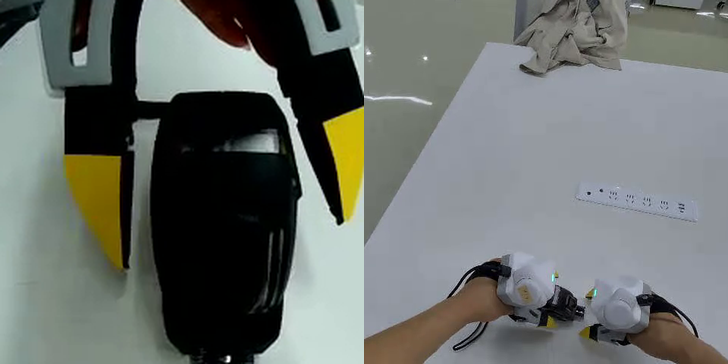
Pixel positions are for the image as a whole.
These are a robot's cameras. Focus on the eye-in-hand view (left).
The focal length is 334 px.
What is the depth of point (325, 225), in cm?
17.8
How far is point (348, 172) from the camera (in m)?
0.12
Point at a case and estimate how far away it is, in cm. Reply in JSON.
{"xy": [225, 216], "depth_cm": 9.0}
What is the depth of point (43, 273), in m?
0.16
